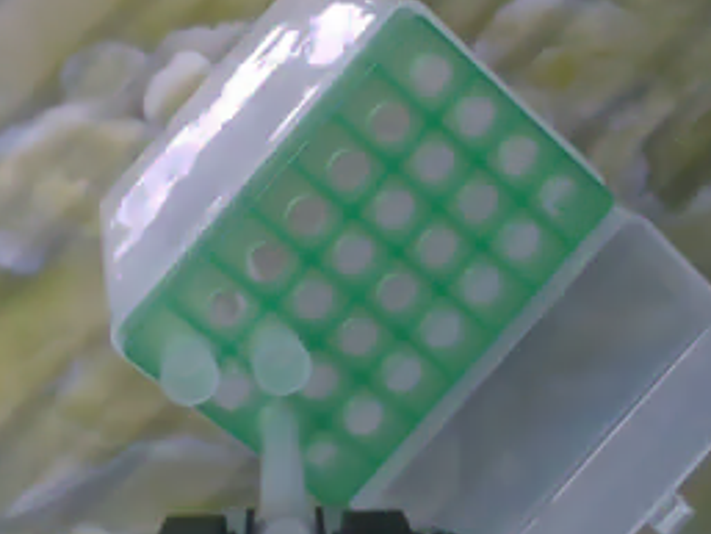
- the spot at pixel (84, 73) z-depth: 47 centimeters
- the spot at pixel (632, 302) depth estimate: 50 centimeters
- the spot at pixel (640, 120) ↔ the spot at pixel (26, 410) distance: 26 centimeters
